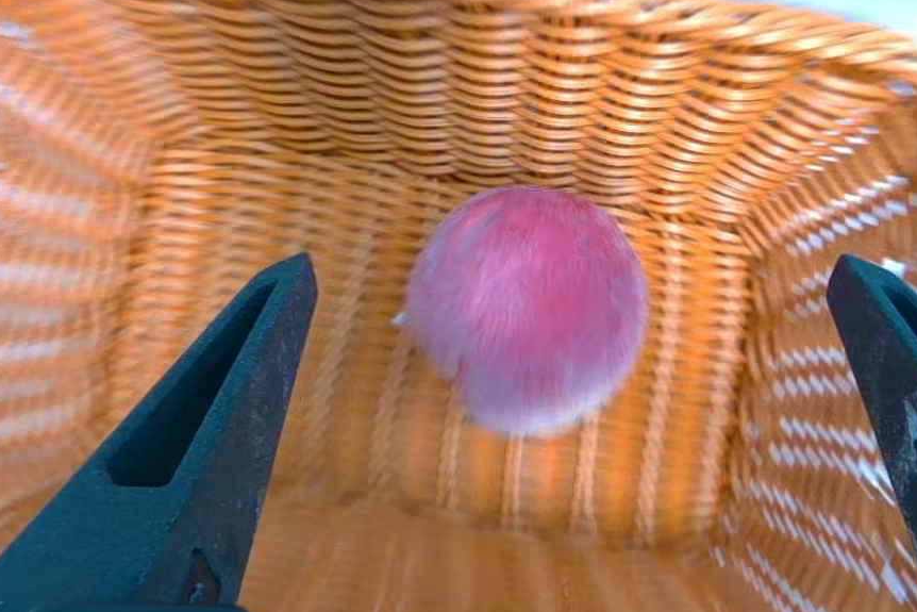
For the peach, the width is 6.7 cm.
